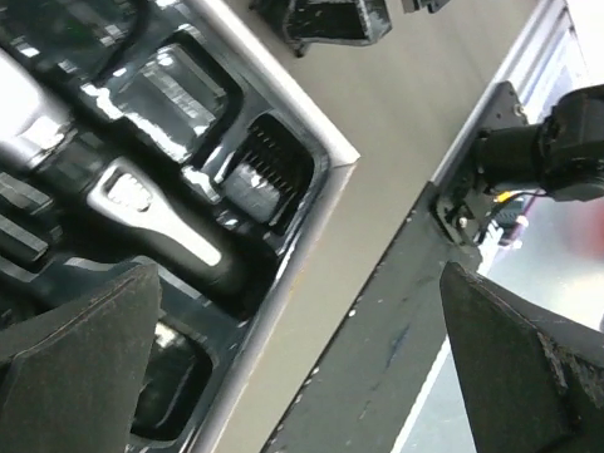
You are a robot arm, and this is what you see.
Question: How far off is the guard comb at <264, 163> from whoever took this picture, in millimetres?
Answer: The depth is 268 mm.

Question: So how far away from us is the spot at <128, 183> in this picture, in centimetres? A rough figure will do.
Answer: The spot at <128, 183> sits about 22 cm away.

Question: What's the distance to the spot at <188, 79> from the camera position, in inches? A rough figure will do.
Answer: Its depth is about 10 in.

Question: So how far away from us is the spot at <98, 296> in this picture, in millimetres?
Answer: The camera is 112 mm from the spot at <98, 296>.

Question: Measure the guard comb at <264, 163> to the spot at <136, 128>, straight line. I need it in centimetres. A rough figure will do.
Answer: That's roughly 7 cm.

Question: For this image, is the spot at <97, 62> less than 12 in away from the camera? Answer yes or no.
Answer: yes

